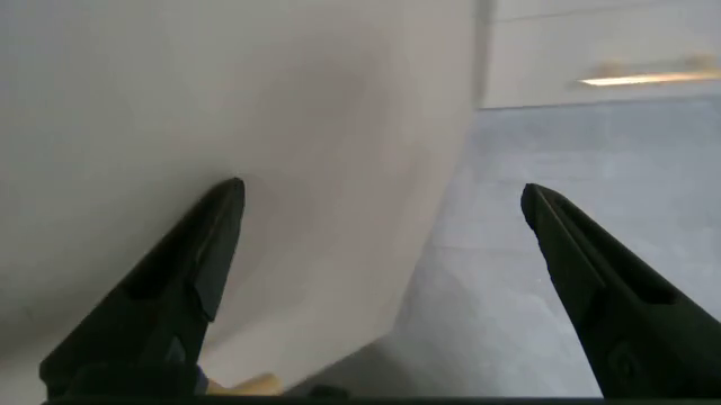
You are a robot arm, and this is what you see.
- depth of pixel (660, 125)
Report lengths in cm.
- Roughly 63.1 cm
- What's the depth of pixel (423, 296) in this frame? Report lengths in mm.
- Roughly 664 mm
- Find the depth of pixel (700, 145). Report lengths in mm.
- Roughly 609 mm
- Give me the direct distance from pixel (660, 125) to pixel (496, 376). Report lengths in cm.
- Roughly 51.3 cm
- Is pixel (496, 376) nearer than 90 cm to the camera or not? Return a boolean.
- True
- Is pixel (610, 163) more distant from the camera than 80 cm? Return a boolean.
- False
